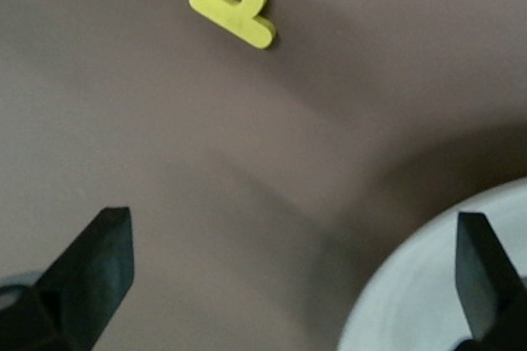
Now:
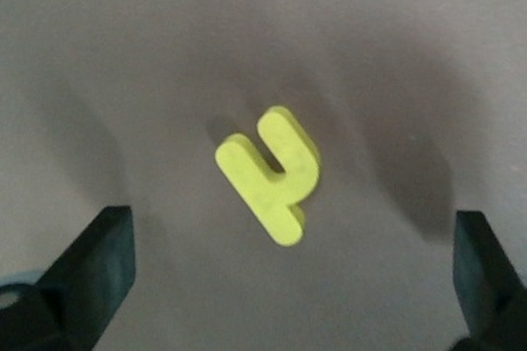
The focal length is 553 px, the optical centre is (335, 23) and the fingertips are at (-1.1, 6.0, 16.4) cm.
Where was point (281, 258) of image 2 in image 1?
[264, 62]
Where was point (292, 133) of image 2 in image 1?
out of view
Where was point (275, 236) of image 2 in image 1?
[253, 43]
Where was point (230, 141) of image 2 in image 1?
out of view
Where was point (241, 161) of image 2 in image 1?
[209, 0]
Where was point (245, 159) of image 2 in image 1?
out of view
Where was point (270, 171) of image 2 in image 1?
[233, 0]
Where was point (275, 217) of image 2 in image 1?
[248, 30]
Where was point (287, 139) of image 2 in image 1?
out of view
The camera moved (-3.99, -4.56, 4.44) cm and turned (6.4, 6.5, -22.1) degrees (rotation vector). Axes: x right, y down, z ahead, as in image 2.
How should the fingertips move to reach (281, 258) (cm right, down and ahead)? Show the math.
Same point in image 1: (264, 62)
Lens distortion: small
With the camera's turn undone = (264, 62) rotated by (-6.4, -6.5, 22.1) degrees = (177, 82)
Shift in y = 82 − 258 = -176 px
Pixels from centre = 82 − 23 = 59 px
Depth = (focal length × move down − pixels from centre × move ahead) / shift = (553 × (-4.56) − 59 × 4.44) / (-176) = (-2521.68 − 261.96) / (-176) = -2783.64 / (-176) = 15.8 cm
Right of the camera = (x − centre x) × depth / focal length = (281 − 335) × 15.8 / 553 = -1.5 cm
Down from the camera = (y − centre y) × depth / focal length = (258 − 23) × 15.8 / 553 = 6.7 cm
From the fingertips = (right, down, depth) − fingertips = (-1.5, 6.7, 15.8) − (-1.1, 6.0, 16.4) = (-0.4, 0.7, -0.6) cm
Between the fingers? yes
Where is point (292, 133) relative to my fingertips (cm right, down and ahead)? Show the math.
Same point in image 1: out of view, so can't triangulate
Depth by eye ≈ 14.7 cm
Right of the camera = (x − centre x) × depth / focal length = (292 − 335) × 14.7 / 553 = -1.1 cm
Down from the camera = (y − centre y) × depth / focal length = (133 − 23) × 14.7 / 553 = 2.9 cm
From the fingertips = (right, down, depth) − fingertips = (-1.1, 2.9, 14.7) − (-1.1, 6.0, 16.4) = (0.0, -3.1, -1.7) cm
Between the fingers? no
